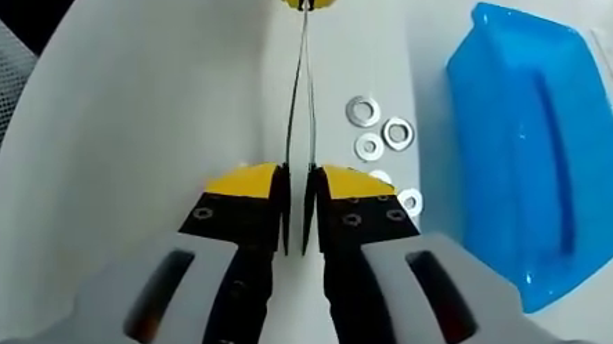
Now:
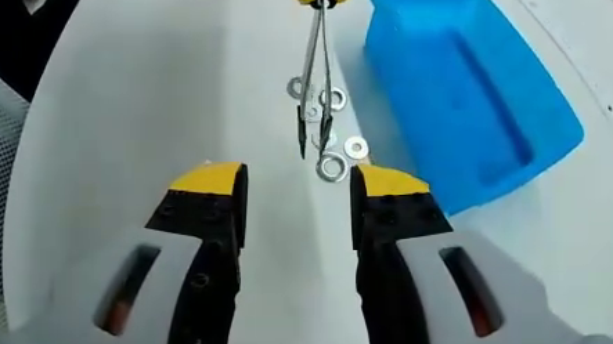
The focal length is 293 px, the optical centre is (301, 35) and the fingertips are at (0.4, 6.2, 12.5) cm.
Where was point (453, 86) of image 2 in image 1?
[529, 139]
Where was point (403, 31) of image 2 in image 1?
[499, 61]
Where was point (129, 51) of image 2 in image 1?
[159, 18]
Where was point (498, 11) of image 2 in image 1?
[592, 60]
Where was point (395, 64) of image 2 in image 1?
[478, 98]
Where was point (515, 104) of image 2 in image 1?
[577, 174]
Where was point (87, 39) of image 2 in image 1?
out of view
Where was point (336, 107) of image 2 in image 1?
[398, 145]
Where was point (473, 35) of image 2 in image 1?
[559, 82]
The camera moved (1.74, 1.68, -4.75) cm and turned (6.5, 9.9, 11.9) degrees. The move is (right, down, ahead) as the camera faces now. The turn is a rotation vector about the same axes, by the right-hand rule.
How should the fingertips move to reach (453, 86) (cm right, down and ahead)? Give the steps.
In image 1: (529, 139)
Lens distortion: too large to triangulate
Estimated depth ≈ 21.4 cm
Right of the camera ≈ 12.4 cm
Down from the camera ≈ 4.2 cm
From the fingertips = (right, down, depth) − fingertips = (12.4, 4.2, 21.4) − (0.4, 6.2, 12.5) = (12.0, -2.0, 8.9) cm
If I closed now, would that point be between the fingertips? no
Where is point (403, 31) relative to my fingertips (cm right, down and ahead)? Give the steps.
In image 1: (499, 61)
Lens distortion: too large to triangulate
Estimated depth ≈ 17.8 cm
Right of the camera ≈ 6.5 cm
Down from the camera ≈ -0.3 cm
From the fingertips = (right, down, depth) − fingertips = (6.5, -0.3, 17.8) − (0.4, 6.2, 12.5) = (6.1, -6.5, 5.3) cm
If I closed now, would that point be between the fingertips? no
